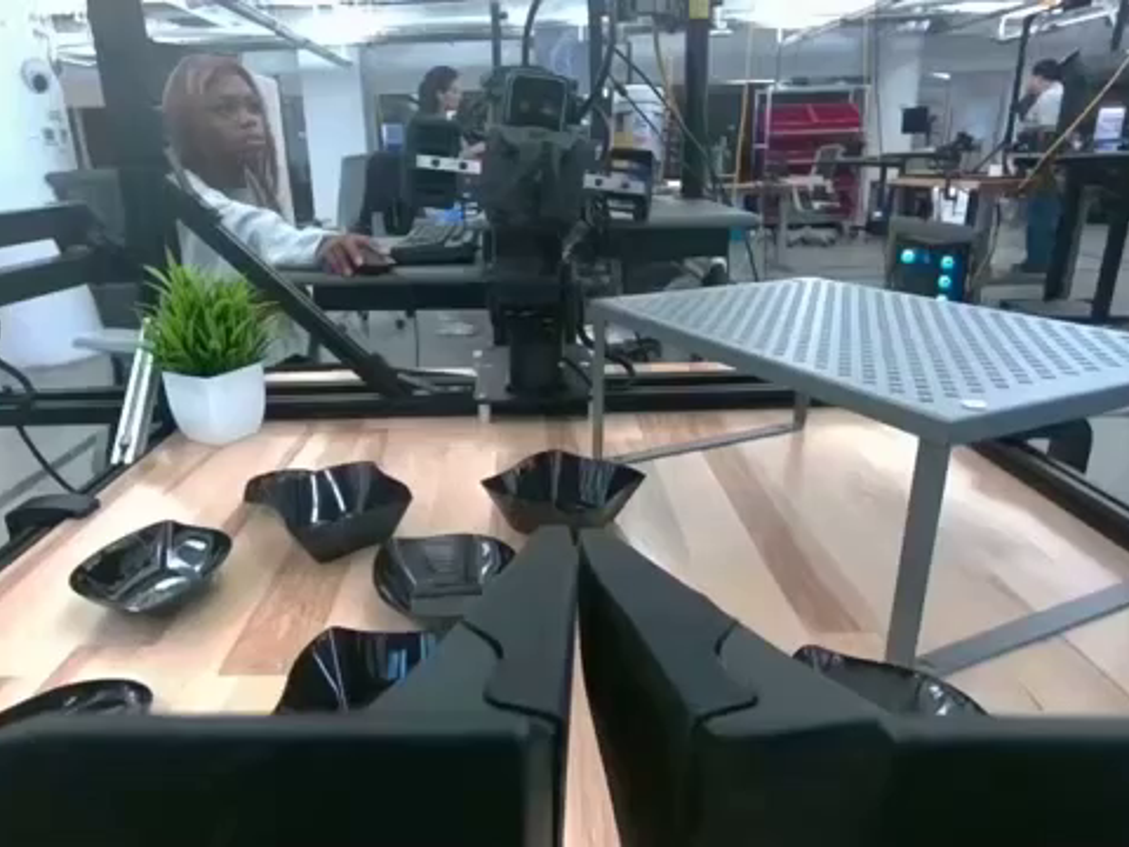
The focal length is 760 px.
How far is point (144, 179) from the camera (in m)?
0.684
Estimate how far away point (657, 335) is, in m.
0.521
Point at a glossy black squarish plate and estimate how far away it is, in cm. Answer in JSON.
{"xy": [356, 492], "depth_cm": 54.6}
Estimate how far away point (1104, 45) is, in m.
3.635
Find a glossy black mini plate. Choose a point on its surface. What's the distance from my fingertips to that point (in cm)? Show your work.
Where the fingertips would meet: at (576, 552), depth ≈ 10.9 cm
Glossy black mini plate: at (149, 572), depth ≈ 46.3 cm
Ahead = object depth − fingertip depth = 46.3 − 10.9 = 35.4 cm
Right of the fingertips ≈ -22.8 cm
Down from the fingertips ≈ 7.3 cm
Straight-line distance = √(ahead² + right² + down²) = √(35.4² + (-22.8)² + 7.3²) = 42.7 cm
